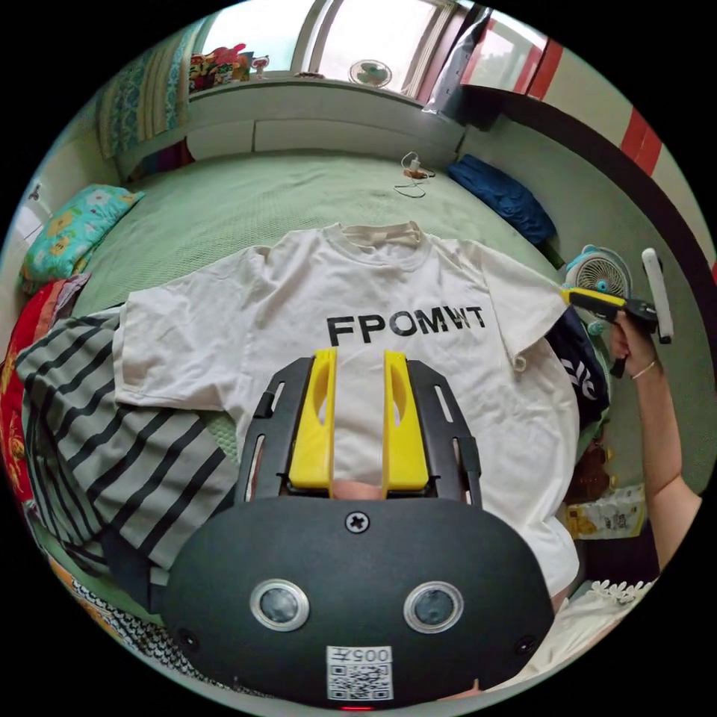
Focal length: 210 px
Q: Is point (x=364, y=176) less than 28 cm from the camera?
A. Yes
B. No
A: B
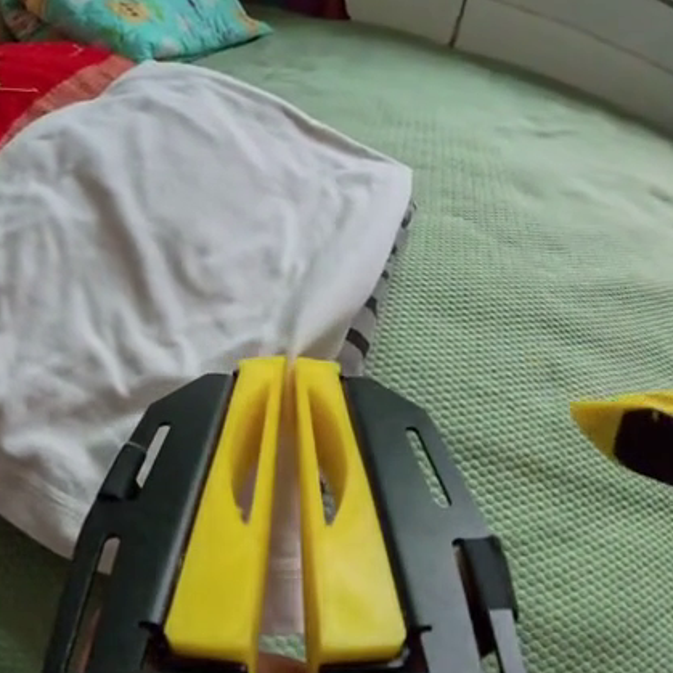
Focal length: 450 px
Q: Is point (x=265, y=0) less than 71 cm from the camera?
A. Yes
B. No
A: B
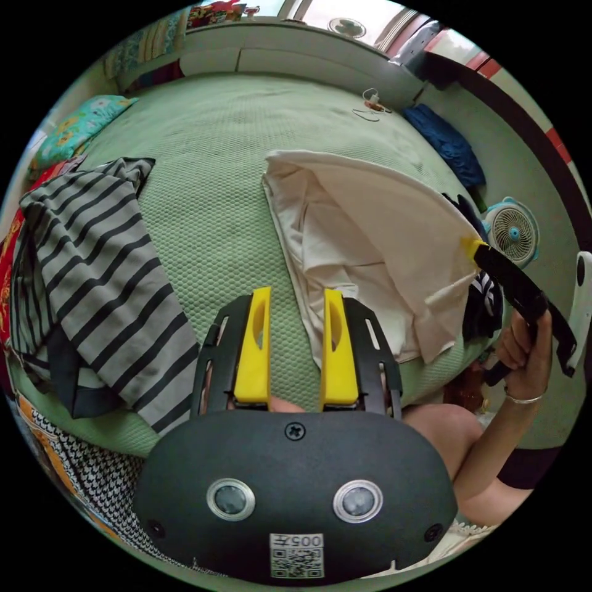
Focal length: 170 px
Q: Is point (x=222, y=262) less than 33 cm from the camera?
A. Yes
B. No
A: A
